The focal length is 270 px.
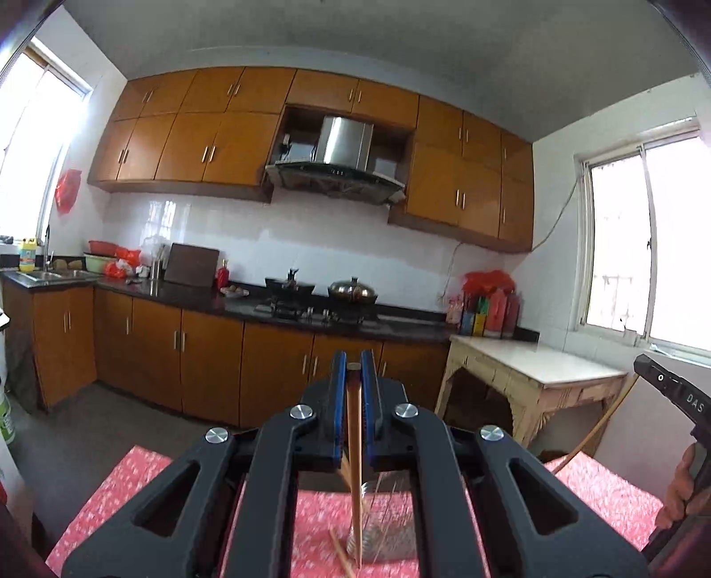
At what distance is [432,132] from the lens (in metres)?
1.576

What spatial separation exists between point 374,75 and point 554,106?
1.351 m

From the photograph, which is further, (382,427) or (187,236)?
(187,236)

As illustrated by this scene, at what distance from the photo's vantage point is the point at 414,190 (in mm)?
1580

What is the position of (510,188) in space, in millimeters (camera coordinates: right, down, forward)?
(1156, -747, 1702)

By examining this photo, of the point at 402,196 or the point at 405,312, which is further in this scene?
the point at 405,312

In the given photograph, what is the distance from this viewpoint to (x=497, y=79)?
4.335 ft

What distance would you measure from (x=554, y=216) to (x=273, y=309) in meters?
1.979

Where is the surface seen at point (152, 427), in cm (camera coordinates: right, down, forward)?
(-110.6, 75.8, 105.0)

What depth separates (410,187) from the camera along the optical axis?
62.00 inches

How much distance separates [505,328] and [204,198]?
239.6 cm

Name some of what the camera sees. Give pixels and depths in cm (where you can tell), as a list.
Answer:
- bright sliding window (645, 249)
- black gas hob (322, 311): 156.2 cm
- dark stone counter (196, 296): 144.5 cm
- stainless steel range hood (342, 152): 155.1 cm

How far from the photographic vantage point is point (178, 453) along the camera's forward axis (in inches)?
37.70

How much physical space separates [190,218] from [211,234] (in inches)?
8.92

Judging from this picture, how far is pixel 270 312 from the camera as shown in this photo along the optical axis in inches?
55.86

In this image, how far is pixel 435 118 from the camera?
1.573 metres

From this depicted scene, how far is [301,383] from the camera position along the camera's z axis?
1365 millimetres

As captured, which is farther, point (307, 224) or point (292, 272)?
point (307, 224)
